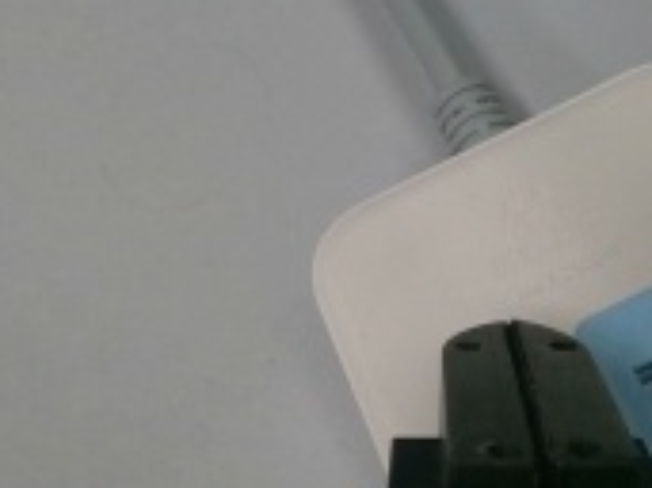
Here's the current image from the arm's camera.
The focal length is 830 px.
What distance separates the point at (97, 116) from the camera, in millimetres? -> 192
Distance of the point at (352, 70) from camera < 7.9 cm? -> No
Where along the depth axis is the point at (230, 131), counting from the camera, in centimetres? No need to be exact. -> 18
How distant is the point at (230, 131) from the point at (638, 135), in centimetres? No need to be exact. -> 9
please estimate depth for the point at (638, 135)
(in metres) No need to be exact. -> 0.12
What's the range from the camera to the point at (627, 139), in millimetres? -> 120
